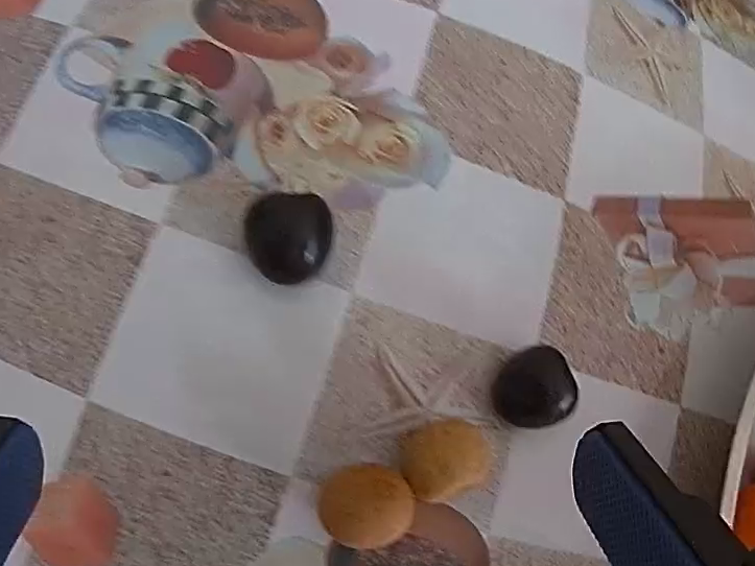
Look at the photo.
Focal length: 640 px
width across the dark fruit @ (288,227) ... 2.6 centimetres.
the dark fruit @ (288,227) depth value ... 19.0 centimetres.
